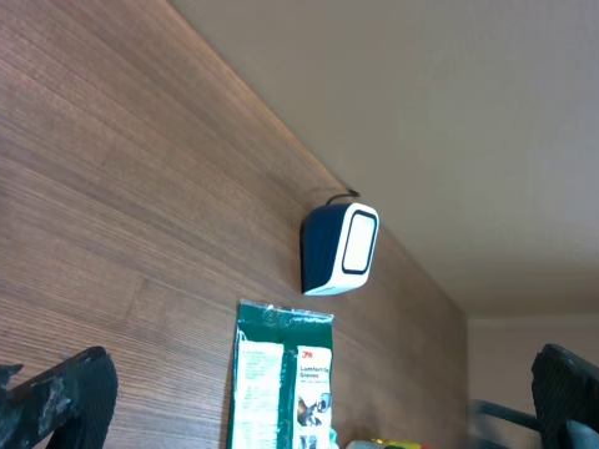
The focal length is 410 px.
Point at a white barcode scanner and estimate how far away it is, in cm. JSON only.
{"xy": [341, 225], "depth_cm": 50.3}
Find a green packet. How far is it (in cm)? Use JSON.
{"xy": [282, 341], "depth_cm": 45.4}
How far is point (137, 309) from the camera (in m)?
0.35
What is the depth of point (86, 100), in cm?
34.1
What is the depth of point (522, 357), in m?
1.02
